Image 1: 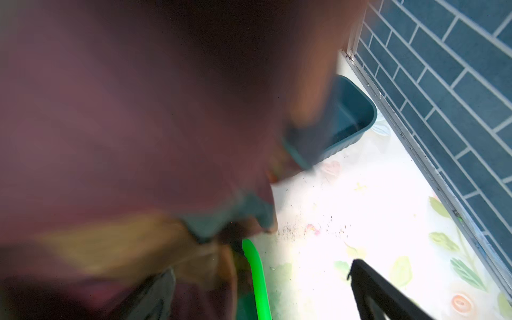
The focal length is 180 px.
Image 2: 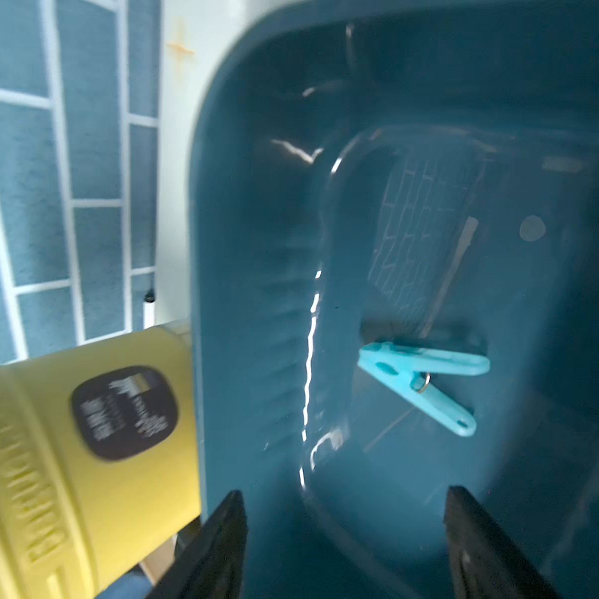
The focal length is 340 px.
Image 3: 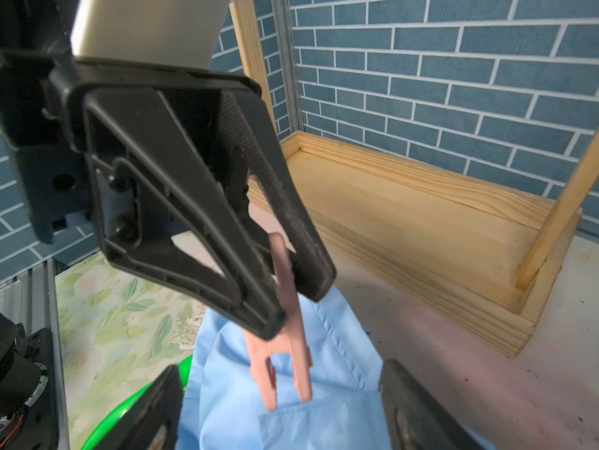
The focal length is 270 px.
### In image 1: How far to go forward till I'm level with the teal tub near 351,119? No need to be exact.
15 in

